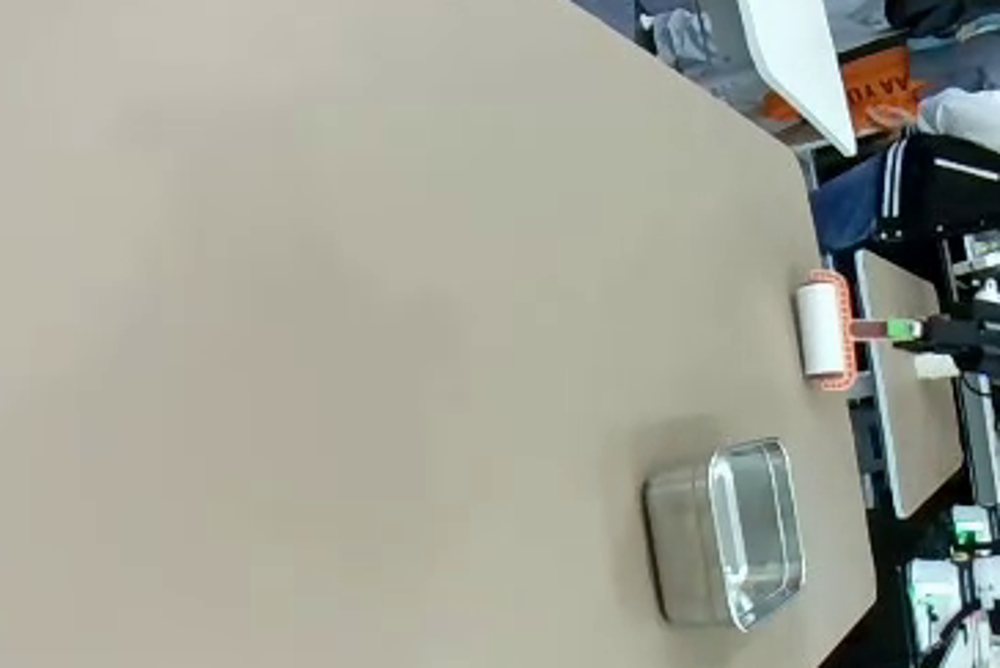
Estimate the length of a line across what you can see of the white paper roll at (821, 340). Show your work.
Actual span ≈ 10.1 cm
Opposite edges: (816, 283), (825, 373)
Apparent span = √((825 - 816)² + (373 - 283)²) = 90 px
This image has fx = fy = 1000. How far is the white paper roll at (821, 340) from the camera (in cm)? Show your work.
Depth = focal length · actual span / apparent span = 1000 · 10.1 / 90 = 112.2 cm
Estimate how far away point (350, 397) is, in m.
0.432
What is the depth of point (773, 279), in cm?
104.1
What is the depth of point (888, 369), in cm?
219.5
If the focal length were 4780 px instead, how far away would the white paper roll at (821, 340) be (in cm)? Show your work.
Depth = focal length · actual span / apparent span = 4780 · 10.1 / 90 = 536.4 cm
